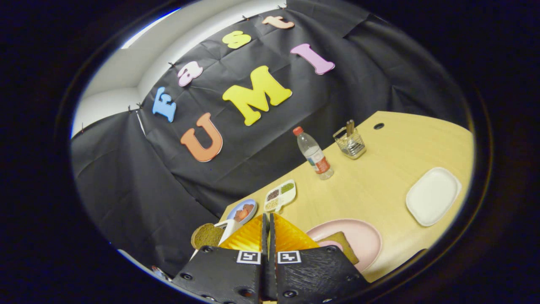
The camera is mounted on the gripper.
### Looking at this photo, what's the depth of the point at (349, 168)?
Roughly 46.2 centimeters

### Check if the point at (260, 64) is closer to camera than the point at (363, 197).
No

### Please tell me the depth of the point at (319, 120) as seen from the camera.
Roughly 79.8 centimeters

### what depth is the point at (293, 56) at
Roughly 66.4 centimeters

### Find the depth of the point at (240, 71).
Roughly 71.6 centimeters

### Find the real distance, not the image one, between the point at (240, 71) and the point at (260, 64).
Roughly 14.1 centimeters

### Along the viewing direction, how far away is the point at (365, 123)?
Roughly 66.1 centimeters

